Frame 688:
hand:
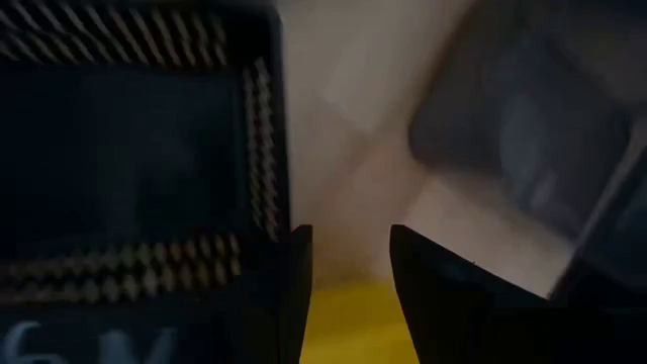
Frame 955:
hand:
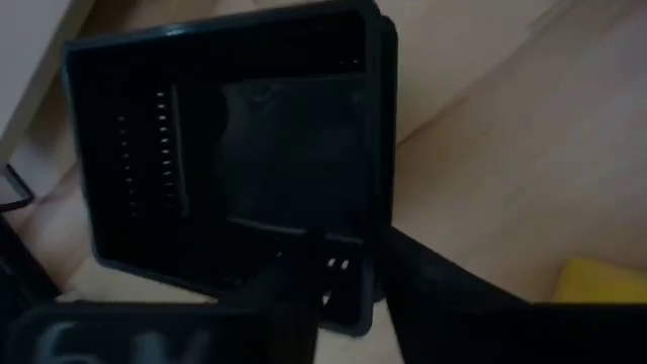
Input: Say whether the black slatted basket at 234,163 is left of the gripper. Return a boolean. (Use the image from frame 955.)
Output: true
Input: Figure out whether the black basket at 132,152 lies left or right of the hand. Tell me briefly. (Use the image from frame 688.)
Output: Left, I think.
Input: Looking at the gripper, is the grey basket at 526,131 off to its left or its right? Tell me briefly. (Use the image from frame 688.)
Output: Right for the grey basket at 526,131.
